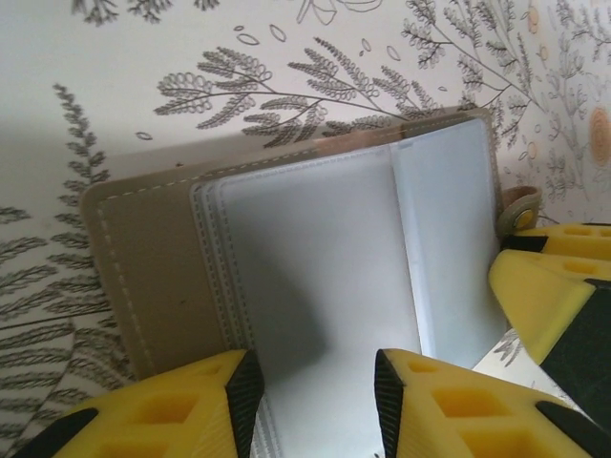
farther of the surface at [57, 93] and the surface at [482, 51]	the surface at [482, 51]
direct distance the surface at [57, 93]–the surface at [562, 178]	0.242 m
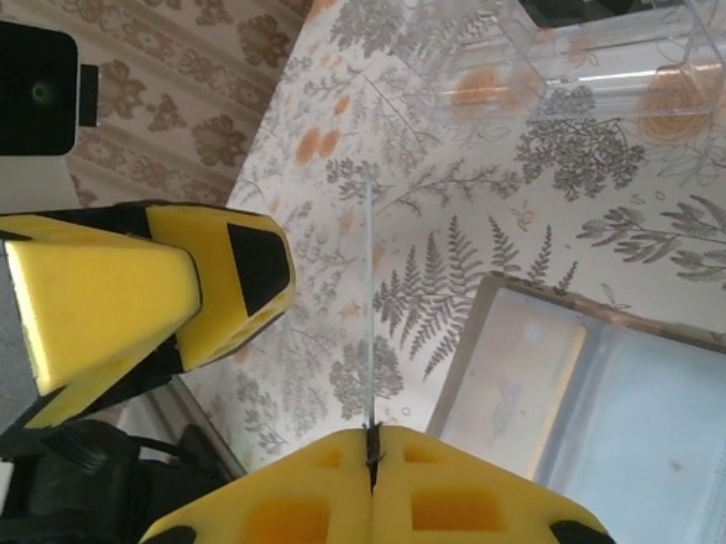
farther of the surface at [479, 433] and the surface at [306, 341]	the surface at [306, 341]
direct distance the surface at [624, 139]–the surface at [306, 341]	0.267 m
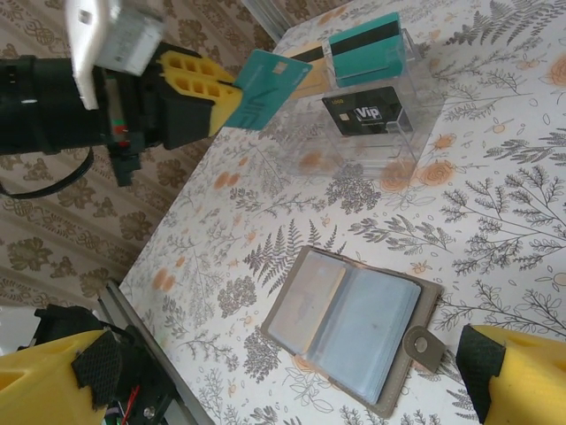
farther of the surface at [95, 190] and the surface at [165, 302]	the surface at [95, 190]
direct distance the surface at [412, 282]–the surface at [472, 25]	0.329 m
